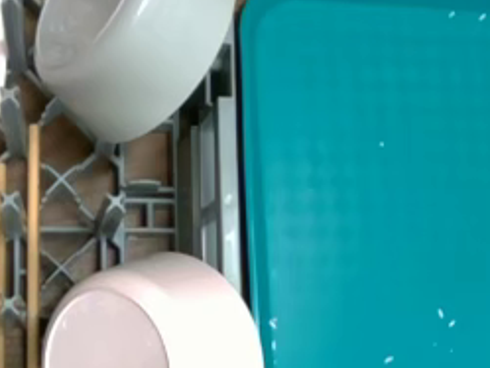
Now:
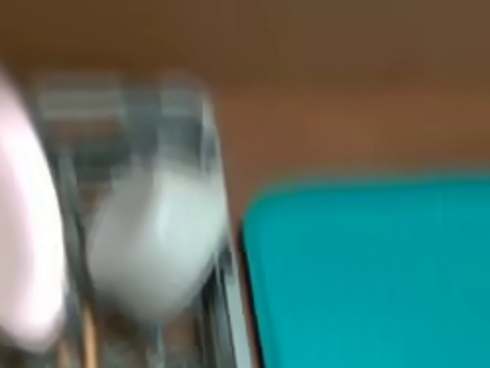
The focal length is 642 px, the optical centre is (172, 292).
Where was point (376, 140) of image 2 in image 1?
out of view
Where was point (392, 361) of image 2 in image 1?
[391, 214]
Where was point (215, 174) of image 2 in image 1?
out of view
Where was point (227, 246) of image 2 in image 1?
[224, 55]
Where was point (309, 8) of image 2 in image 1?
out of view
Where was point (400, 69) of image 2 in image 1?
out of view
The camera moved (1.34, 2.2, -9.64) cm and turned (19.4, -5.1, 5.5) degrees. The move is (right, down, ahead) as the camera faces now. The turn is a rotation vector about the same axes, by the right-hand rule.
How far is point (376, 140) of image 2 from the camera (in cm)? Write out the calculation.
Match in image 1: out of view, so can't triangulate
Estimated depth ~ 63.0 cm
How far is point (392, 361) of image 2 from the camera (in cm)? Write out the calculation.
Match in image 1: (391, 214)
Lens distortion: small
Corrected for the turn = (391, 214) rotated by (-19.4, 5.1, -5.5) degrees = (462, 410)
Disparity in x = 462 - 392 = 70 px
Pixels from centre = 462 - 172 = 290 px
Depth = (focal length * move right - pixels from centre * move ahead) / disparity = (642 * 1.34 - 290 * (-9.64)) / 70 = (860.28 - (-2795.6)) / 70 = 3655.88 / 70 = 52.2 cm
